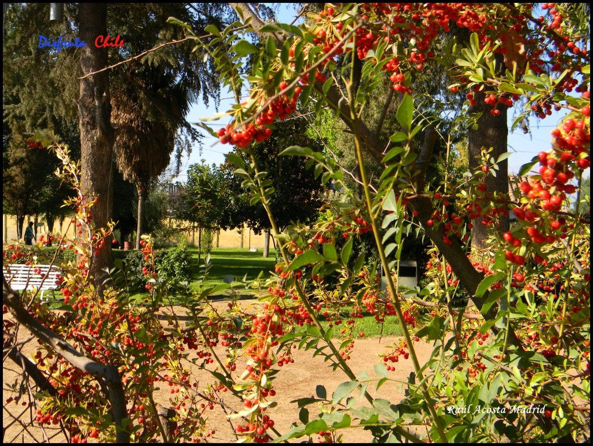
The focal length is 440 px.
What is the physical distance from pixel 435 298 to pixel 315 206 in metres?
11.9

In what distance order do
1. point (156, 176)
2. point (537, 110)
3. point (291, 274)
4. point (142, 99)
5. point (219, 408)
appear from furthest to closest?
point (156, 176) → point (142, 99) → point (219, 408) → point (537, 110) → point (291, 274)

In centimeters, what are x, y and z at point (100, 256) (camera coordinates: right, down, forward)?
(-288, 50, 643)

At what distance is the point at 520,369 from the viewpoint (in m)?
1.20

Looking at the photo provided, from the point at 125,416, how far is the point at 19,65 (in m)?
9.20

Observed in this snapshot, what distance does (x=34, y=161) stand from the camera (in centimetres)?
1981

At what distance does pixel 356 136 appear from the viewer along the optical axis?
32.9 inches

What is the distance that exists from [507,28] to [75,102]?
8961 mm

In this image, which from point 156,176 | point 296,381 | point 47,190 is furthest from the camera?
point 47,190

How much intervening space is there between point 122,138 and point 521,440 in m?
12.1

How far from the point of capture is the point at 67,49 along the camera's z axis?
8.24 meters

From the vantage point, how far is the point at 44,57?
8.42m

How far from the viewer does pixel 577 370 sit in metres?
1.26

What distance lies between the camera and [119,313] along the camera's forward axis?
5.53ft

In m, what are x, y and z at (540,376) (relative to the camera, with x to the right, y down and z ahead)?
(0.60, 0.38, 1.09)

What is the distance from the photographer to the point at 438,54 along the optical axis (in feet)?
5.30

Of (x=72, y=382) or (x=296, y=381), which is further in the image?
(x=296, y=381)

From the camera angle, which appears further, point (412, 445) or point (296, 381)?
point (296, 381)

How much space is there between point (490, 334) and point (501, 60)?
244cm

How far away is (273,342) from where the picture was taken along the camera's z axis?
1.04 metres

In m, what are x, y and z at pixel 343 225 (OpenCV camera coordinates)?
(0.13, 0.01, 1.20)

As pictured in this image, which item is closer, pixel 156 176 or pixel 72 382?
pixel 72 382
